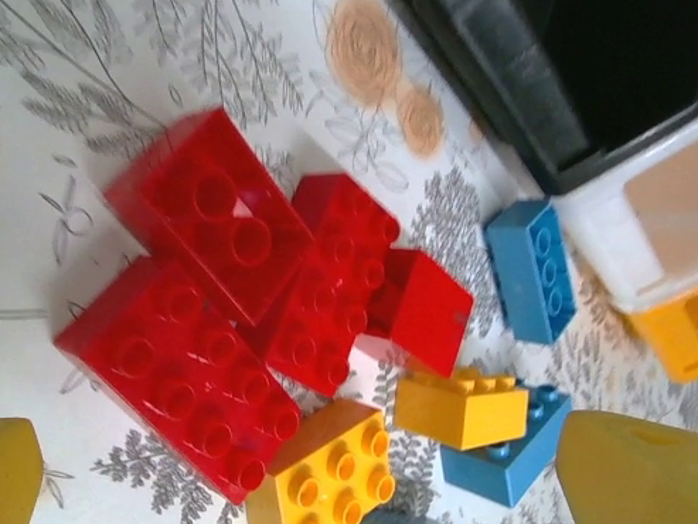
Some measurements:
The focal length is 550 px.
Question: Scanning the image like a line of Arabic text, which would you come to first, the red lego at (172,357) or the yellow lego at (329,476)?
Answer: the yellow lego

Question: Wedging a spacer between the yellow lego at (329,476) and the red lego at (172,357), should it be placed just right or left of the red lego at (172,357) in the image?
Answer: right

Question: For the part of the black container at (568,13) to be kept by the crop, which half of the frame should be trimmed off, right or left?
Answer: left

Question: After applying np.flipud to the image, which would appear higher, the red lego at (172,357) or the yellow lego at (329,476)?
Answer: the yellow lego

